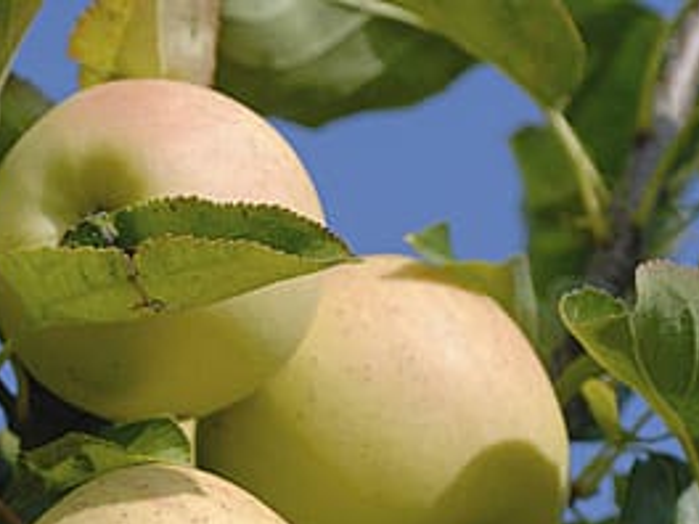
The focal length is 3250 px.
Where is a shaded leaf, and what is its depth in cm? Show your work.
Pixel: (165, 260)
Edges: (11, 284), (332, 234)
Span in pixels = √((332 - 11)² + (284 - 234)²) = 325 px
True span ≈ 5.8 cm
Depth = focal length · true span / span in pixels = 3250 · 5.8 / 325 = 58.0 cm
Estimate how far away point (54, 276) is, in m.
0.60
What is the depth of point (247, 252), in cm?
57.3
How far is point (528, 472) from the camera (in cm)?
67.5
